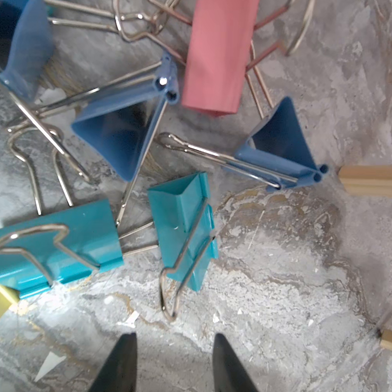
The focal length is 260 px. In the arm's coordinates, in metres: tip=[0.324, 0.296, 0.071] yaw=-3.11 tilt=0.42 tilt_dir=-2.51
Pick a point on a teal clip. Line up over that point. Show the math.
Teal clip: at (183, 231)
Where the gripper would land: (140, 268)
Error right in the image ≈ 0.018 m
Error up in the image ≈ 0.027 m
Image right, in the arm's axes = (cos(yaw), sin(yaw)) = (cos(-3.11), sin(-3.11)) = (-1.000, -0.032)
Image up, in the arm's axes = (-sin(yaw), cos(yaw)) = (0.032, -1.000)
Move = error right · image right + error up · image up = 0.018 · (-1.000, -0.032) + 0.027 · (0.032, -1.000) = (-0.017, -0.028) m
New position = tip + move = (0.324, 0.296) + (-0.017, -0.028) = (0.307, 0.268) m
Length of the move = √((-0.017)² + (-0.028)²) = 0.033 m
Lined up already (within 0.02 m)? 0.033 ≥ 0.02, so no
